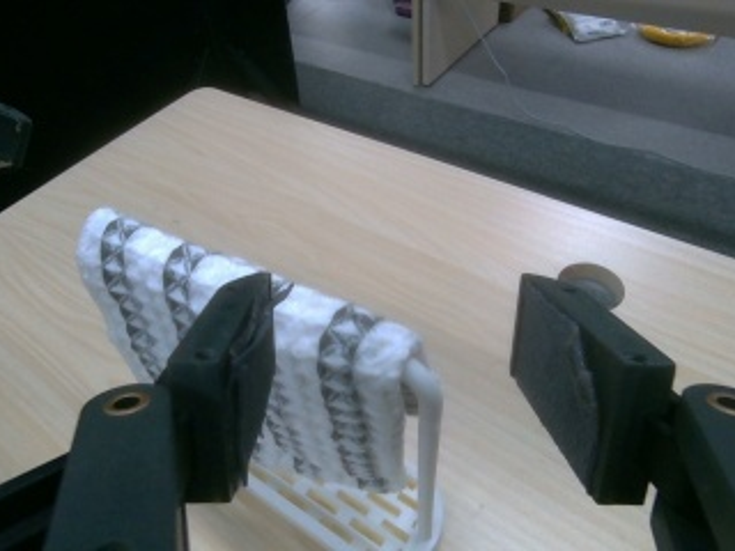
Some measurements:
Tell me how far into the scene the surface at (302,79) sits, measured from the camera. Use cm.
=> 187.4
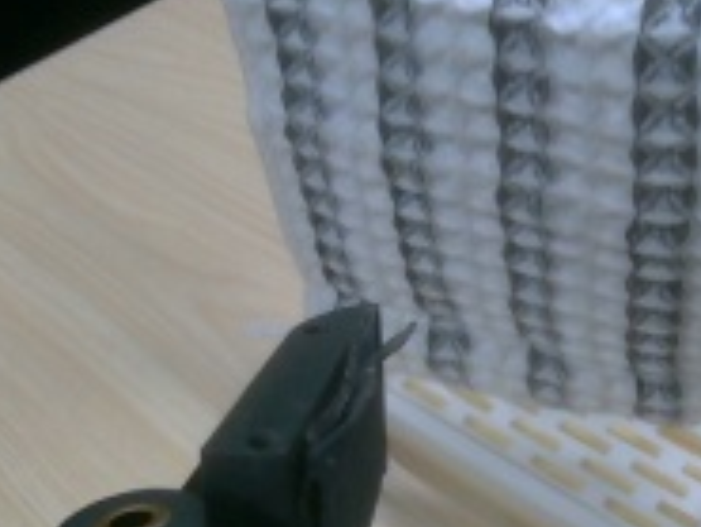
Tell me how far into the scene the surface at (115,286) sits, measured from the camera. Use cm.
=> 42.7
